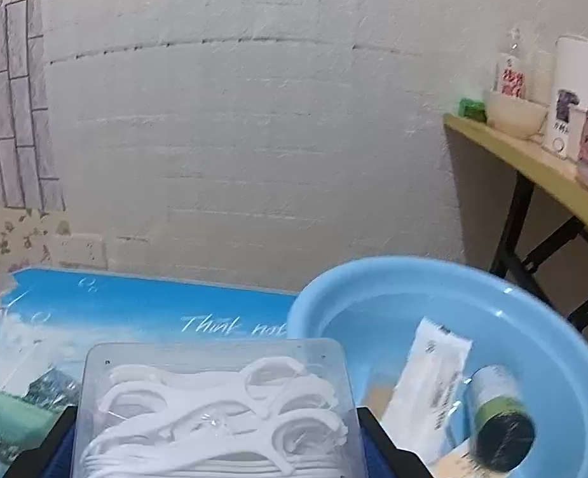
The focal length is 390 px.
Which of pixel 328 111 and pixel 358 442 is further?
pixel 328 111

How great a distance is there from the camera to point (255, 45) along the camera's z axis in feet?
2.376

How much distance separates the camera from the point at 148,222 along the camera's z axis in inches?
35.80

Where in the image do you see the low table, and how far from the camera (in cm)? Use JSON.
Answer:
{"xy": [140, 328], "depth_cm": 35.6}

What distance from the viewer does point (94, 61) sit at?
73.6 cm

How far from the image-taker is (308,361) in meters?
0.112

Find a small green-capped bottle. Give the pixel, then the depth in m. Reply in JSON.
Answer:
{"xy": [496, 410], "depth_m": 0.220}

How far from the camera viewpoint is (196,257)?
3.090ft

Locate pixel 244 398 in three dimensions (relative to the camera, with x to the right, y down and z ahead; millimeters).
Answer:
(-13, 43, 98)

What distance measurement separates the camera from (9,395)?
245 millimetres

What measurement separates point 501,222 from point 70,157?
105.2 centimetres

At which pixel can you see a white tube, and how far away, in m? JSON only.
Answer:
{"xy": [432, 385], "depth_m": 0.261}

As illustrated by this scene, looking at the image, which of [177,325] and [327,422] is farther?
[177,325]

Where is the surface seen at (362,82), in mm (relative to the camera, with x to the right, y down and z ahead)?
(148, -320, 746)

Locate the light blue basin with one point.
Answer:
[553, 353]

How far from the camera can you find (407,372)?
0.272 meters

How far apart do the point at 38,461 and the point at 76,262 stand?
1.066 meters

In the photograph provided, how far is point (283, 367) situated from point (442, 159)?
0.793 meters

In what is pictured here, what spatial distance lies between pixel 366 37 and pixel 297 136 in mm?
261

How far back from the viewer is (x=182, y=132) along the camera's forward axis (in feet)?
2.661

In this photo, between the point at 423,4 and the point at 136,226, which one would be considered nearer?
the point at 423,4
